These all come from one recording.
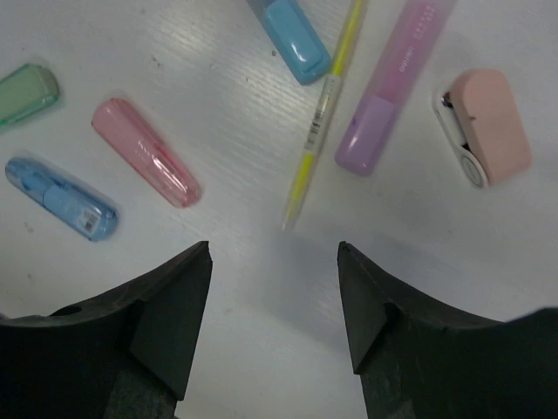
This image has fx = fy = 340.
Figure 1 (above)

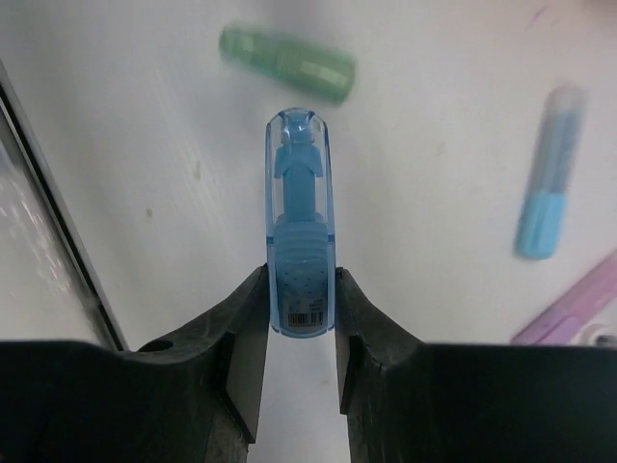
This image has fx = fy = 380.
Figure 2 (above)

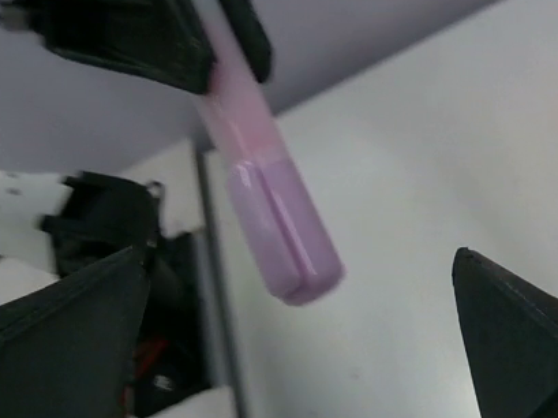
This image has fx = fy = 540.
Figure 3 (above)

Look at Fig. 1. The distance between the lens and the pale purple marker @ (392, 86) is 19.5 centimeters.
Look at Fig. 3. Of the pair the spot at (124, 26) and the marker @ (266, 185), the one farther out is the spot at (124, 26).
